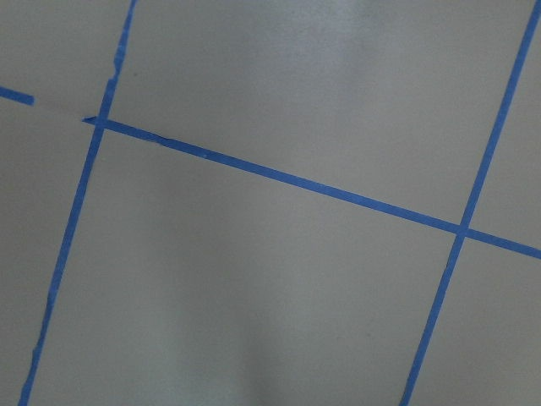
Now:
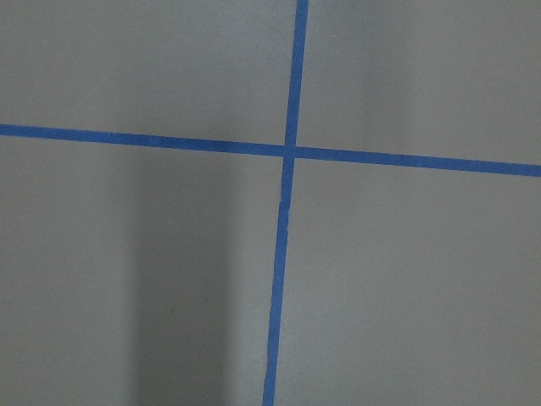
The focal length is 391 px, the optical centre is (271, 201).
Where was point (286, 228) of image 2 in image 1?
[443, 290]
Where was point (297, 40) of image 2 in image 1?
[489, 143]
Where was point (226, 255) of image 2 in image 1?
[391, 302]
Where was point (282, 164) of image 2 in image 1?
[453, 239]
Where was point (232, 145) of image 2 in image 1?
[418, 215]
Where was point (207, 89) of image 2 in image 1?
[408, 166]
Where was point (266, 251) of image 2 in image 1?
[424, 305]
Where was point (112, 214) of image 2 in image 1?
[306, 250]
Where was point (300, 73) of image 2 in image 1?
[485, 170]
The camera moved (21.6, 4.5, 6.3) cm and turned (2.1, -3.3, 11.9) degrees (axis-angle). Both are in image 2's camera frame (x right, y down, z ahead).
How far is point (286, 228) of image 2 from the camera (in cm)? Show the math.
In image 1: (443, 290)
Lens distortion: small
Without the rotation = (443, 290) rotated by (-2.1, 3.3, -11.9) degrees = (489, 267)
Disparity in x = 489 - 286 = 203 px
Pixels from centre = 489 - 271 = 218 px
Depth = (focal length * move right - pixels from centre * move ahead) / disparity = (391 * 21.6 - 218 * 6.3) / 203 = (8445.6 - 1373.4) / 203 = 7072.2 / 203 = 34.8 cm
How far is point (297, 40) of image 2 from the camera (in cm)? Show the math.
In image 1: (489, 143)
Lens distortion: small
Without the rotation = (489, 143) rotated by (-2.1, 3.3, -11.9) degrees = (502, 109)
Disparity in x = 502 - 297 = 205 px
Pixels from centre = 502 - 271 = 231 px
Depth = (focal length * move right - pixels from centre * move ahead) / disparity = (391 * 21.6 - 231 * 6.3) / 205 = (8445.6 - 1455.3) / 205 = 6990.3 / 205 = 34.1 cm
